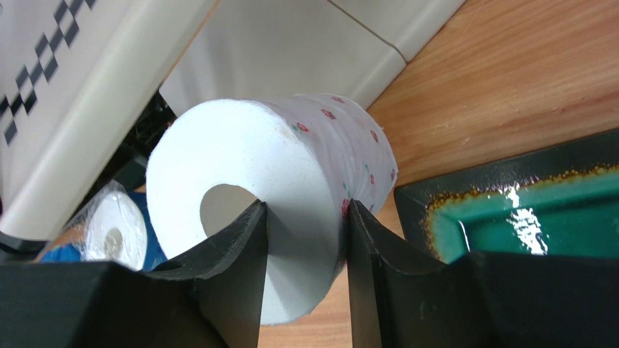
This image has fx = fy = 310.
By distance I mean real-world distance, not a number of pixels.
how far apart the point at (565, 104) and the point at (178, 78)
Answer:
~432 mm.
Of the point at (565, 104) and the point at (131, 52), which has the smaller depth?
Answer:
The point at (131, 52).
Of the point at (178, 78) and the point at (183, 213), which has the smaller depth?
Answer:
The point at (183, 213).
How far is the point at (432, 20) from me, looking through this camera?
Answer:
~281 mm.
